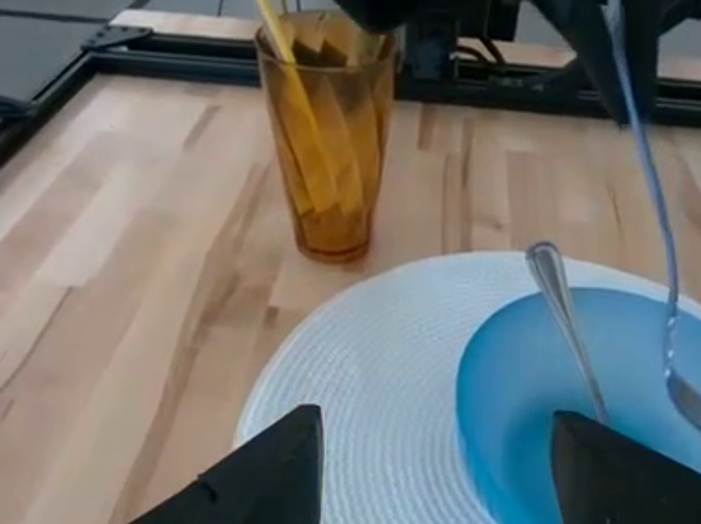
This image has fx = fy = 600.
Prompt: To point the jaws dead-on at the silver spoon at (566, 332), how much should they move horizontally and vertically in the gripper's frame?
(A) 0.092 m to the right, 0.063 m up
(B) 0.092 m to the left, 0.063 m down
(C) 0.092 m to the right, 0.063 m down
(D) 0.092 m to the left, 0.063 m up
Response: (C) 0.092 m to the right, 0.063 m down

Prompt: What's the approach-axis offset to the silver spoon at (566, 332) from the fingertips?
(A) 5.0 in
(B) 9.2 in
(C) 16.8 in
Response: (B) 9.2 in

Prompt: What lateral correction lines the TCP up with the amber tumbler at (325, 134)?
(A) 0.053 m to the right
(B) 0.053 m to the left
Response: (B) 0.053 m to the left

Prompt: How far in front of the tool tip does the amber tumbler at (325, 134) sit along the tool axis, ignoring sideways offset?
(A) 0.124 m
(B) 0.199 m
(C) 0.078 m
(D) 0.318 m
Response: (D) 0.318 m

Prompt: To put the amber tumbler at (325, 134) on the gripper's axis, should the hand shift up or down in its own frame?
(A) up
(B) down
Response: (A) up

